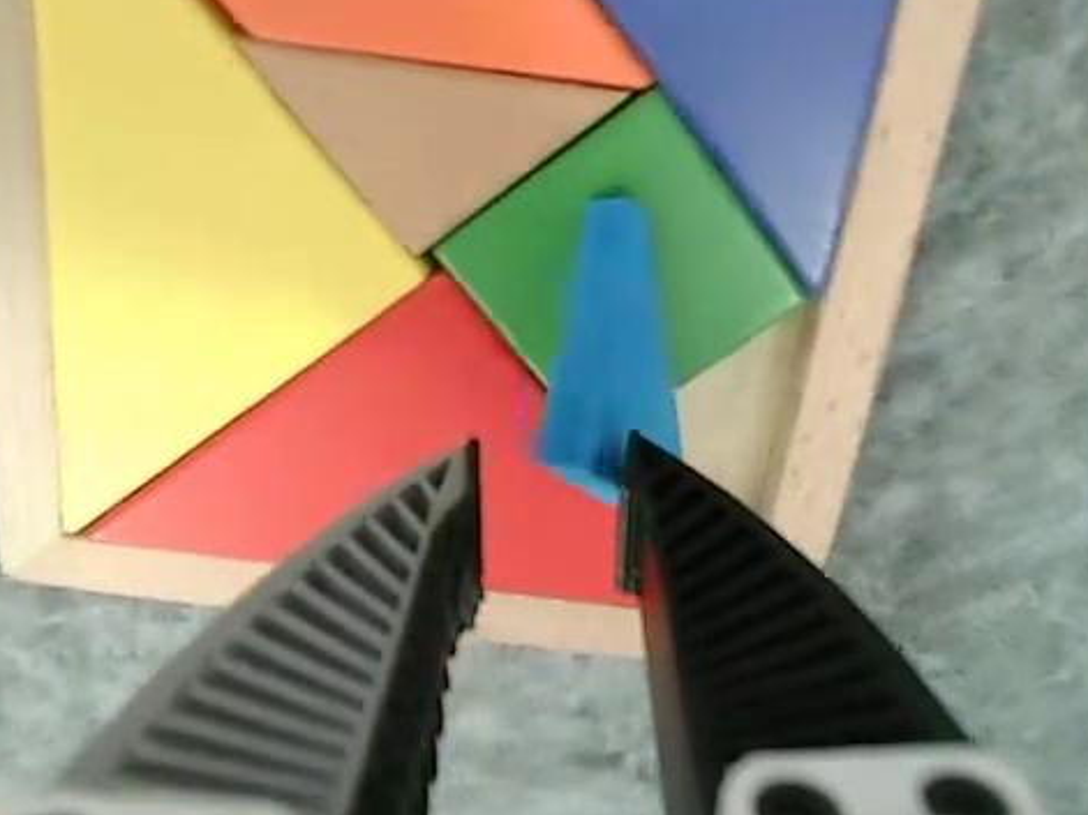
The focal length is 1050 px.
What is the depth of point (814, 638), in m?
0.090
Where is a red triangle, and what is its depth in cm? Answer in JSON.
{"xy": [361, 444], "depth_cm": 14.2}
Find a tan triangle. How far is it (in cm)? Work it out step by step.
Pixel: (416, 137)
Edges: (408, 247), (432, 68)
Span in pixels = sqrt((432 - 408)^2 + (247 - 68)^2) = 181 px
True span ≈ 2.2 cm
Distance = focal length * true span / span in pixels = 1050 * 2.2 / 181 = 12.8 cm
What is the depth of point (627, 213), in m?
0.125
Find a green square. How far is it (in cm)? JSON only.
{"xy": [721, 252], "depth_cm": 13.0}
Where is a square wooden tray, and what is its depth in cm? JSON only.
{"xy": [945, 88], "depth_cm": 12.2}
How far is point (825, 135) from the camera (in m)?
0.125
